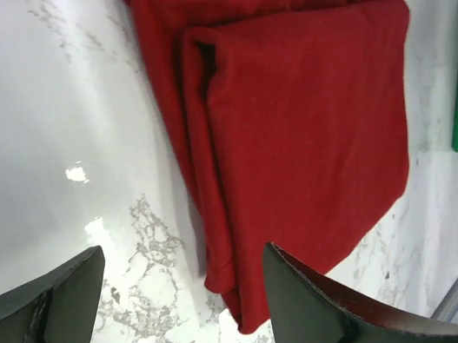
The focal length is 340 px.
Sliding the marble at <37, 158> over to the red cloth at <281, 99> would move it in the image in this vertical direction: up.
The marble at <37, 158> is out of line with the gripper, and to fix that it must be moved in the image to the right.
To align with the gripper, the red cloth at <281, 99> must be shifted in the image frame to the left.
